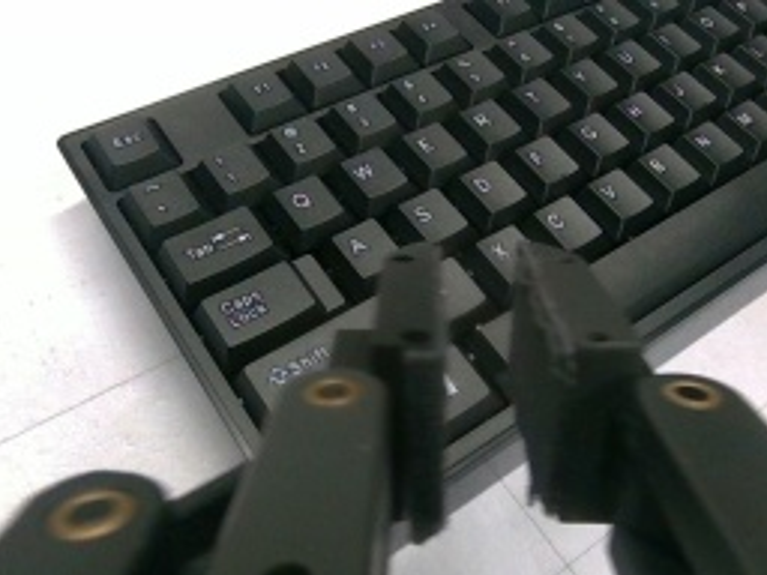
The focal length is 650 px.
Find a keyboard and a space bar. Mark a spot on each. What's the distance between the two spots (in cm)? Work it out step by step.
Keyboard: at (648, 133), depth ~ 18.1 cm
Space bar: at (681, 250), depth ~ 16.4 cm
Offset across the image ~ 3.6 cm
Depth offset = 18.1 - 16.4 = 1.7 cm
Straight-line distance = sqrt(offset across the image**2 + depth offset**2) = sqrt(3.6**2 + 1.7**2) = 4.0 cm
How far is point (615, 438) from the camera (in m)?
0.083
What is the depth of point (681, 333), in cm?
17.0
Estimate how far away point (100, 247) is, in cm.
17.0
